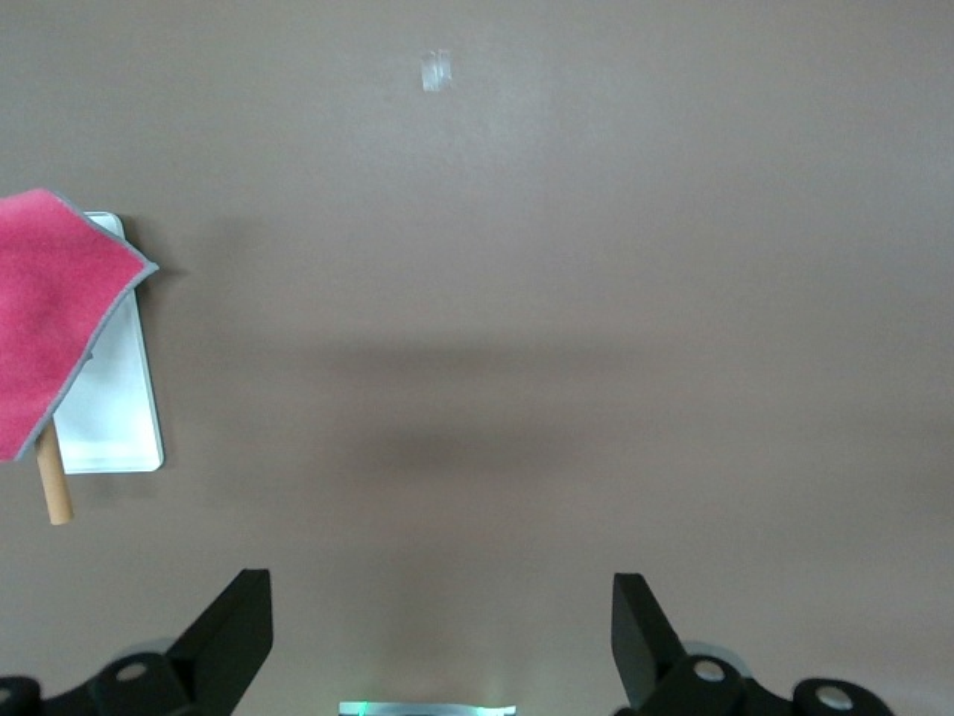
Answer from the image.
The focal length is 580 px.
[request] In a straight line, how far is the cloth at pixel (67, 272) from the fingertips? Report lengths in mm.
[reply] 428 mm
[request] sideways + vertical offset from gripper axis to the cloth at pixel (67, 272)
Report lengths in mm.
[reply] left 304 mm, then up 108 mm
